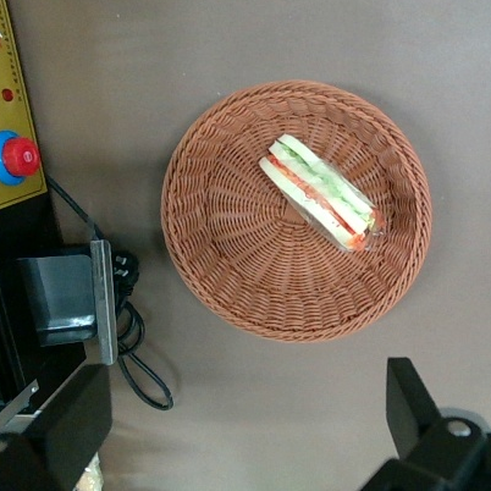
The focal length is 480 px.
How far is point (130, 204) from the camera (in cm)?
57.9
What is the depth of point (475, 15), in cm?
49.8
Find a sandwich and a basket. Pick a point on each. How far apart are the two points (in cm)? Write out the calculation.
Sandwich: at (320, 193), depth ≈ 48.4 cm
Basket: at (229, 271), depth ≈ 57.3 cm
Offset across the image ≈ 14.4 cm
Depth offset = 57.3 - 48.4 = 8.9 cm
Distance = √(offset across the image² + depth offset²) = √(14.4² + 8.9²) = 16.9 cm
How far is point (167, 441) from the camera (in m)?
0.666
